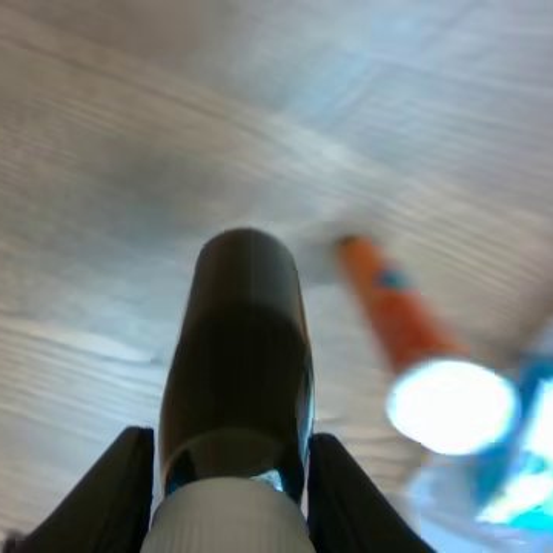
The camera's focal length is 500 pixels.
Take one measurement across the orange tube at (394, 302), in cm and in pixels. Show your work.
Physical size ≈ 2.4 cm
Edges: (369, 322), (411, 290)
Size in the image = sqrt((411 - 369)^2 + (322 - 290)^2) = 53 px
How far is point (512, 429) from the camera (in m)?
0.316
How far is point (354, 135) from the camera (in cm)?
26.7
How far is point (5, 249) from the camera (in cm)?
29.5
